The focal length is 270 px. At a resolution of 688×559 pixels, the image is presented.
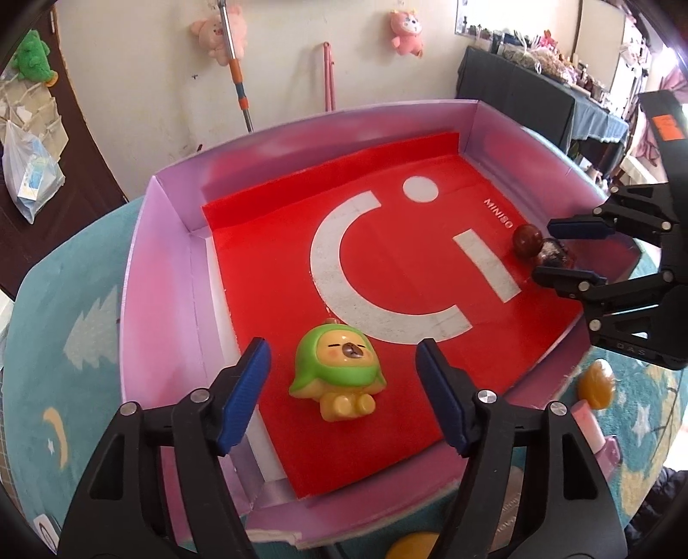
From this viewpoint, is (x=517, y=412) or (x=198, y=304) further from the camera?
(x=198, y=304)

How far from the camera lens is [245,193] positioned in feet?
0.607

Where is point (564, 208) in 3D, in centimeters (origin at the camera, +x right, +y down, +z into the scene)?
(19.6, -5.8, 16.7)

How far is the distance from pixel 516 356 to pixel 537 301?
0.050 meters

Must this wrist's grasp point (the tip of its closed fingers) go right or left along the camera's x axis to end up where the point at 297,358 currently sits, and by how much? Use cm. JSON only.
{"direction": "left", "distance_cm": 2.0}

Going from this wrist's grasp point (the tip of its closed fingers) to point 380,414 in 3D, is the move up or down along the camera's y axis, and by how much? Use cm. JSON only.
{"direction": "down", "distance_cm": 3.9}

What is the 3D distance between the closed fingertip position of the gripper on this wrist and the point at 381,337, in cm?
3.0

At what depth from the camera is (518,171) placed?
0.203 m

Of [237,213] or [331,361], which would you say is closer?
[331,361]

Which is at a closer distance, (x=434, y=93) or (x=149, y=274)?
(x=149, y=274)

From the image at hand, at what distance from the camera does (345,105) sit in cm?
104.7

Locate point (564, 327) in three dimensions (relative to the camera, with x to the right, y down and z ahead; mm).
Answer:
(165, 39, 141)

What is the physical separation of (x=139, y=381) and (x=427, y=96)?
152.2 cm

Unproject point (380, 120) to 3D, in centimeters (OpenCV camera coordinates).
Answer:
(3.2, -12.9, 19.4)

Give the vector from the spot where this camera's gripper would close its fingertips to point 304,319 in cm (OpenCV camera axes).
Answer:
(-2.2, -0.7, 2.8)

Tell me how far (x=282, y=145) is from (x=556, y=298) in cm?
24.1

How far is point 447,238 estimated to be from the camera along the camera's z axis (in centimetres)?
19.0

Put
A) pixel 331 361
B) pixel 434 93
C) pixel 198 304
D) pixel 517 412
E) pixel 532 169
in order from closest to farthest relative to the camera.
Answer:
pixel 517 412
pixel 331 361
pixel 198 304
pixel 532 169
pixel 434 93

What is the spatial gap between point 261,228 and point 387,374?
5.51 inches

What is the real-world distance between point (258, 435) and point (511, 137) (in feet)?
1.019

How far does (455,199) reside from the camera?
21.2cm

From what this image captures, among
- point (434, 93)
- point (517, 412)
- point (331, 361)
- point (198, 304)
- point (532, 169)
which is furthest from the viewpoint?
point (434, 93)

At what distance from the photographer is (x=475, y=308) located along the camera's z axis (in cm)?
15.7

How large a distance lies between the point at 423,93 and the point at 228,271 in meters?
1.406

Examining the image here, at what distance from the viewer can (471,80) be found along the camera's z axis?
97.9cm

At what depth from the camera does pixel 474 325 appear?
151mm

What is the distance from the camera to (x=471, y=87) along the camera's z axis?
1008 millimetres
